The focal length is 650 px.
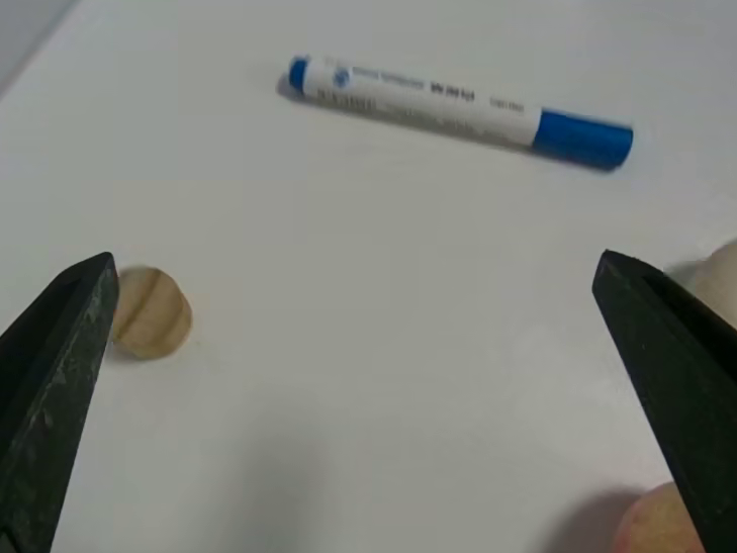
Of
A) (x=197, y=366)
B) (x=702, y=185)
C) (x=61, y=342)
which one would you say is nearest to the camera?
(x=61, y=342)

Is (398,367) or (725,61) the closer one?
(398,367)

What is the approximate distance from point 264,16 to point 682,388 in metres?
0.28

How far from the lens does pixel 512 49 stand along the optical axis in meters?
0.32

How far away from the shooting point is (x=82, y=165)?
0.28 meters

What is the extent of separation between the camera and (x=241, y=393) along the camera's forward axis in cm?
25.4

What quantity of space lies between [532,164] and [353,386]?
4.99 inches

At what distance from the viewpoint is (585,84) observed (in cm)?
31.3

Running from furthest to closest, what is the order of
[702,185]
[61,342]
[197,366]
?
[702,185]
[197,366]
[61,342]

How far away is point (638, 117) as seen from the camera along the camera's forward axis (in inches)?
12.11

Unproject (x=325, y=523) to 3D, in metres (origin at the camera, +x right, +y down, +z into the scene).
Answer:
(-0.017, 0.091, 0.240)

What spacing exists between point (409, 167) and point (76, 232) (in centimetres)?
14.7

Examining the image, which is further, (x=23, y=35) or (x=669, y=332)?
(x=23, y=35)

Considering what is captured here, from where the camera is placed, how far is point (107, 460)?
243mm

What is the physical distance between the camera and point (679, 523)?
0.20 meters

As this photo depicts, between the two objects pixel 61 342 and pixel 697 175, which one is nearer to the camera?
pixel 61 342

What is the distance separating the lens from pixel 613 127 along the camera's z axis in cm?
28.7

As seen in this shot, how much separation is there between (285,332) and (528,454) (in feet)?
0.34

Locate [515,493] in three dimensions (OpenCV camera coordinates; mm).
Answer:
(54, 81, 248)

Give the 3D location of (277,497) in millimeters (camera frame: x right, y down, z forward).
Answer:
(-35, 83, 242)

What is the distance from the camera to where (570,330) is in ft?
0.89

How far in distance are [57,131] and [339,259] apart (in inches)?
5.60

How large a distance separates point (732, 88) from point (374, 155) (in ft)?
0.55
